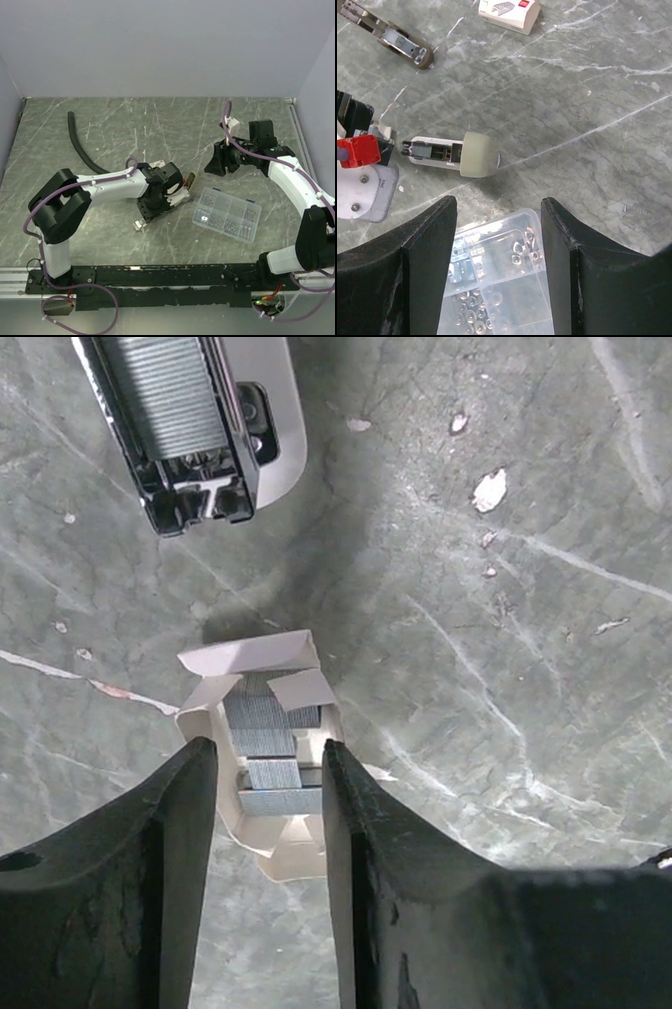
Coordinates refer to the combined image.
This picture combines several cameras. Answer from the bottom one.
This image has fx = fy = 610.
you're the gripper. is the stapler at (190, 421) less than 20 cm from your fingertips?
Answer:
Yes
